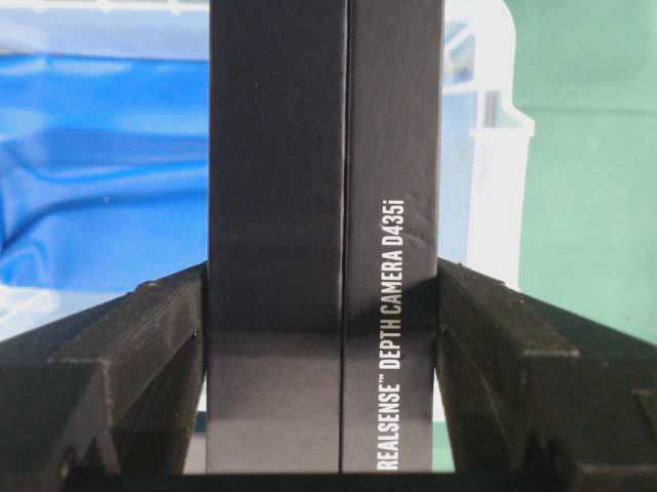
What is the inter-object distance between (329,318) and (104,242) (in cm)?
33.5

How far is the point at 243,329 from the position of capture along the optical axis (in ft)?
0.440

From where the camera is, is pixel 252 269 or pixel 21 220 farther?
pixel 21 220

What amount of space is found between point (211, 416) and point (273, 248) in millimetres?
38

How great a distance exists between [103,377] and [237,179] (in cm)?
5.1

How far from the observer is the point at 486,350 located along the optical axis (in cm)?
10.7

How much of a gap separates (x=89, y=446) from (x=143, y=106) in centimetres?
36.3

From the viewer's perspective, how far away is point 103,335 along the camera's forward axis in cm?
10.3

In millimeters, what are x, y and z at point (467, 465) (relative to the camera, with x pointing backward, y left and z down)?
(-121, -26, 39)

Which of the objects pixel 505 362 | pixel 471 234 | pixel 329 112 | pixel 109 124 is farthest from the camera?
pixel 109 124

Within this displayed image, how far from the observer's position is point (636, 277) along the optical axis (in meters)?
0.456

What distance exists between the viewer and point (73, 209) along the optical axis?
1.423ft

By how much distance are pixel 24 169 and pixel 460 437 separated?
0.386 meters

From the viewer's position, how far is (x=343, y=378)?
139 millimetres

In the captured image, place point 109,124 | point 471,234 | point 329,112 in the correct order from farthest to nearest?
point 109,124 → point 471,234 → point 329,112

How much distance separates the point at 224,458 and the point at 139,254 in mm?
317

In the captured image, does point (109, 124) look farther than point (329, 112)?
Yes

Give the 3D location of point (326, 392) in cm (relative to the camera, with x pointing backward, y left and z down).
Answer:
(-13.8, 0.0, 2.9)

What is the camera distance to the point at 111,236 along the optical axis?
43.6 centimetres

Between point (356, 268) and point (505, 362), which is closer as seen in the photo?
point (505, 362)

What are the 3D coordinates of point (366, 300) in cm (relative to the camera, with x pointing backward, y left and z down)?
(-13.6, -0.9, 1.0)

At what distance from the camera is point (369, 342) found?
13.7 centimetres

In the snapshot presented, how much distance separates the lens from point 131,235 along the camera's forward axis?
43.6cm
